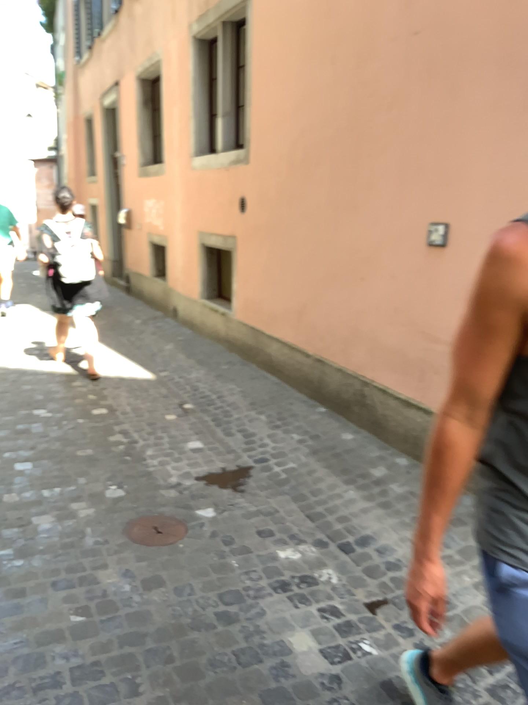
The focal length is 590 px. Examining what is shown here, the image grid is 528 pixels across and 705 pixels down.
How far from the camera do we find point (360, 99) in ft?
12.2

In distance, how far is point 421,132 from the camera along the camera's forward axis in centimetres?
324

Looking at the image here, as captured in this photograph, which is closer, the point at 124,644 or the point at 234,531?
the point at 124,644

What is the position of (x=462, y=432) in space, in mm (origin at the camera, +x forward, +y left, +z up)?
(1127, -374, -156)

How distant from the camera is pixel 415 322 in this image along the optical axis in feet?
11.2

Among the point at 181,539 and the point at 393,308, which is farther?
the point at 393,308

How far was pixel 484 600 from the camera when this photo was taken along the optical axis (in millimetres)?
2260

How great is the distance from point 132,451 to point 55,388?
155 cm

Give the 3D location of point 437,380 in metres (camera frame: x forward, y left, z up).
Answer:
(3.31, -0.96, -0.17)

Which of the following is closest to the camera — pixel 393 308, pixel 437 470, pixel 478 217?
pixel 437 470

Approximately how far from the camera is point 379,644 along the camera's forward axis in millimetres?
2127

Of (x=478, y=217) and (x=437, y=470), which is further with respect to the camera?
(x=478, y=217)

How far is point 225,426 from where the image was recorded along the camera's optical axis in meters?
4.16

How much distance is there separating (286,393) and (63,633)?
2.89m

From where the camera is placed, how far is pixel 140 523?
2.84 m

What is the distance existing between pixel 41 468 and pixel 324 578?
179 centimetres

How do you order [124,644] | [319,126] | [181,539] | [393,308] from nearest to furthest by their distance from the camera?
1. [124,644]
2. [181,539]
3. [393,308]
4. [319,126]

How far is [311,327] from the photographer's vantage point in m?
4.57

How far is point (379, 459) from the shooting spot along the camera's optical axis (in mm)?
3553

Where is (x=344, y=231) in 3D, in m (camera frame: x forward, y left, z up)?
(4.03, -0.53, 0.81)

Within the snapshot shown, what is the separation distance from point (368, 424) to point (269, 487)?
94 centimetres

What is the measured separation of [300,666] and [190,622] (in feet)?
1.42

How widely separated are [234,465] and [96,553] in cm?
118
